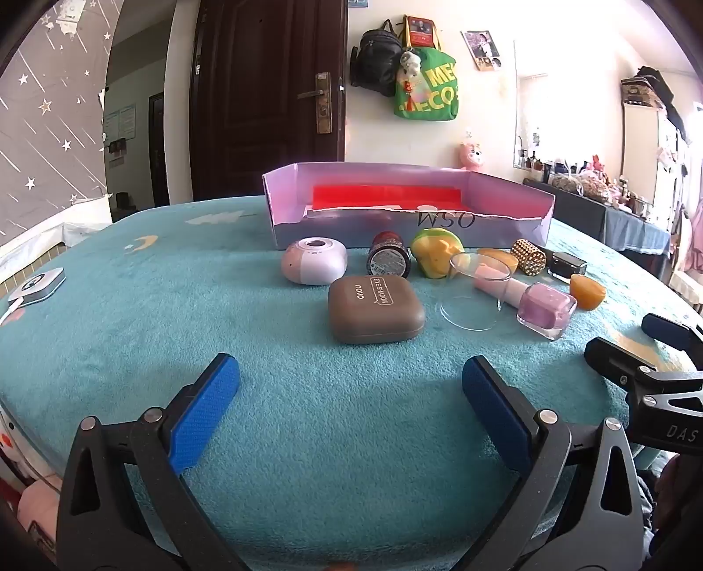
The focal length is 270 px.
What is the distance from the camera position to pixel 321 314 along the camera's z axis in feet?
0.49

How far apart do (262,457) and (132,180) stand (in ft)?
14.63

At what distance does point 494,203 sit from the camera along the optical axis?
1.176 feet

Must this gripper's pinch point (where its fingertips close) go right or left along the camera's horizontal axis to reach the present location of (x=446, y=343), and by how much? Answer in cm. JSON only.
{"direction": "right", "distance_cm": 4.9}

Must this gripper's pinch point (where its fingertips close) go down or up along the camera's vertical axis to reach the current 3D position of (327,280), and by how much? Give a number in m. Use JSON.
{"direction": "up", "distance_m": 0.034}

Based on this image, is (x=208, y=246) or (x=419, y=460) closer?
(x=419, y=460)

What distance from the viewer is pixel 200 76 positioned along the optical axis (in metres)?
0.89

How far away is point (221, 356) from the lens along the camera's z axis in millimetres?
96

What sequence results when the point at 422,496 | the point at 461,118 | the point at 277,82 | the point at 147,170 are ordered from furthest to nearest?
1. the point at 147,170
2. the point at 461,118
3. the point at 277,82
4. the point at 422,496

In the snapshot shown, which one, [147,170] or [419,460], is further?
[147,170]

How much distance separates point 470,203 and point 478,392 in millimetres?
417

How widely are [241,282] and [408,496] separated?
168 millimetres

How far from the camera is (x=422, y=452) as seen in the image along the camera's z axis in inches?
3.01

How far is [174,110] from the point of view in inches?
40.01

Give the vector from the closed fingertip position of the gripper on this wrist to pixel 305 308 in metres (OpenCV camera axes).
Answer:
(-0.025, -0.018, 0.026)

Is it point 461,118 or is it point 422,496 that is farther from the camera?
point 461,118

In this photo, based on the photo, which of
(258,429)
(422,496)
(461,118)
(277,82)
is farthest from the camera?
(461,118)

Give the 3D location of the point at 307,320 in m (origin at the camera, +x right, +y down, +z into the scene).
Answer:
(-0.023, 0.022, 0.146)

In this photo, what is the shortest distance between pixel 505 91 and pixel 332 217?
5.289ft

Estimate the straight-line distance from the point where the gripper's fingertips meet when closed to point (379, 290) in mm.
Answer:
35

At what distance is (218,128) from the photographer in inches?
39.57

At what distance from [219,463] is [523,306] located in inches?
6.67

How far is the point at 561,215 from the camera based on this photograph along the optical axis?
101.3 centimetres

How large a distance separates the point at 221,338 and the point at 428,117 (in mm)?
1298

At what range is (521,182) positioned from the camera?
132.1cm

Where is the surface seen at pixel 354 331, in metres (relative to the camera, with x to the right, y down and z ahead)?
(0.003, 0.024, 0.122)

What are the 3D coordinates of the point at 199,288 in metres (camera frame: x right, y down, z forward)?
(-0.107, 0.006, 0.174)
